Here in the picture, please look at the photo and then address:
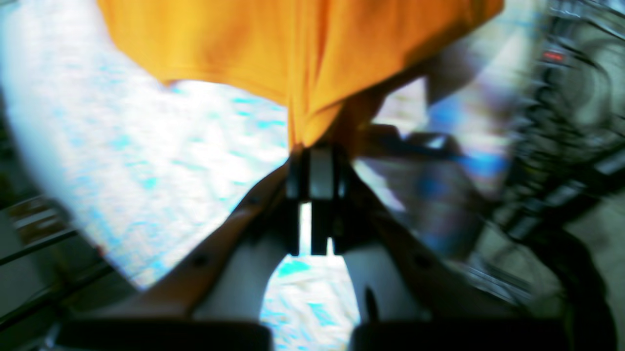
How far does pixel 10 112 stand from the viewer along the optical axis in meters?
0.81

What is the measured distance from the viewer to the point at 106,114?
386mm

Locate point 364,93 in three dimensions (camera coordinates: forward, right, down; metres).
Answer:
(0.154, 0.027, -0.049)

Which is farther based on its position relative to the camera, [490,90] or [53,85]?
[53,85]

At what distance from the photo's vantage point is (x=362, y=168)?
0.17 meters

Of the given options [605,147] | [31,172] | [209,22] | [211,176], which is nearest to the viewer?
[605,147]

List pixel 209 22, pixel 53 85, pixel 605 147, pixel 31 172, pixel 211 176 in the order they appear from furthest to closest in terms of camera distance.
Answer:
pixel 31 172 → pixel 53 85 → pixel 211 176 → pixel 209 22 → pixel 605 147

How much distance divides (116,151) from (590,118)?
20.75 inches

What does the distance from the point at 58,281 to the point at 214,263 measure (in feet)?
8.90

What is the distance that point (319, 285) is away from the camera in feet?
0.81

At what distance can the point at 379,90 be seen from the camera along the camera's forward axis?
151 millimetres

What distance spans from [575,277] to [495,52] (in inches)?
4.32

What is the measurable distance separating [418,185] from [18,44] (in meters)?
0.82

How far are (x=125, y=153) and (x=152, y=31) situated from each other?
23.7cm

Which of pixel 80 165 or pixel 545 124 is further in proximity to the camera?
pixel 80 165

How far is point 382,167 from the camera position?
166 mm

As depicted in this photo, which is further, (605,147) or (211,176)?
(211,176)

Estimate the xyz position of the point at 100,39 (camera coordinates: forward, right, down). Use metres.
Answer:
(0.319, -0.265, -0.169)

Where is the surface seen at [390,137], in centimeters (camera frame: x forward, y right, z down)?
(15.6, 4.3, -2.4)

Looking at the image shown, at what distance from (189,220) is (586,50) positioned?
389 millimetres

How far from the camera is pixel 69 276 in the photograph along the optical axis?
1.95 metres

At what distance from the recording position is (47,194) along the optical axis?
911 millimetres

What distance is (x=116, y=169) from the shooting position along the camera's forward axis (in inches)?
17.38
